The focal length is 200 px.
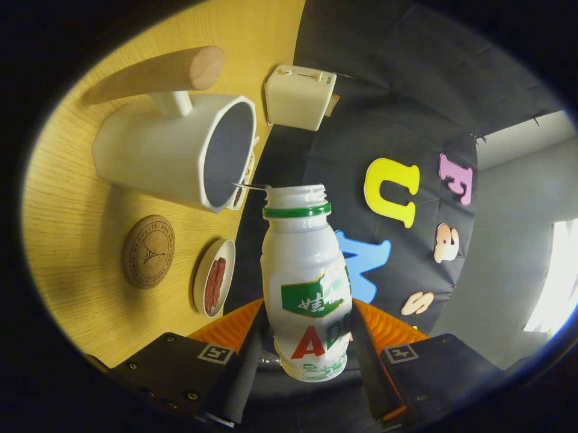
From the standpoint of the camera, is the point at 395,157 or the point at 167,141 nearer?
the point at 167,141

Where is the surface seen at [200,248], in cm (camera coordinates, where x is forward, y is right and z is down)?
(32.5, -15.9, 6.4)

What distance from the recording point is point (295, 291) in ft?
0.316

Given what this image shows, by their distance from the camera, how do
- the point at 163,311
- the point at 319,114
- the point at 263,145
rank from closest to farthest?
1. the point at 163,311
2. the point at 319,114
3. the point at 263,145

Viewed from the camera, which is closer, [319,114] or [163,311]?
[163,311]

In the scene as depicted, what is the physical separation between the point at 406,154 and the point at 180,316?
0.951 meters

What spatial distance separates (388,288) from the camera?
70.9cm

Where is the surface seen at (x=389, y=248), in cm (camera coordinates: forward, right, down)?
(70.5, 39.7, 14.6)

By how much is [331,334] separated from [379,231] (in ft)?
2.252

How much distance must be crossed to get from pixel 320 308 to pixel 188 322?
0.327 m

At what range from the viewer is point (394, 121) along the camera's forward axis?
0.685 m

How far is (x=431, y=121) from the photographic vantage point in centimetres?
68.2

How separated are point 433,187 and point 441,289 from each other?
596 millimetres

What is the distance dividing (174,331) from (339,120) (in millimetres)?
885

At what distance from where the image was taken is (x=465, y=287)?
0.719 metres

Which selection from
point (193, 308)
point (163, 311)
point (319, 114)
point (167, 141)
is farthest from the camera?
point (319, 114)

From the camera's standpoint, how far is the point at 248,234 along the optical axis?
0.702m

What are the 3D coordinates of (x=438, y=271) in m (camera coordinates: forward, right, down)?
(0.711, 0.705, 0.299)

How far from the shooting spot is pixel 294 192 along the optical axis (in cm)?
10.0

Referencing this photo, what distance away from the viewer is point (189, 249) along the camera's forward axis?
0.281 meters

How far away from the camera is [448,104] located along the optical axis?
557 millimetres

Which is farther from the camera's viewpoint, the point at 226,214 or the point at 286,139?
the point at 286,139

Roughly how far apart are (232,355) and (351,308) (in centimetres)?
8.3
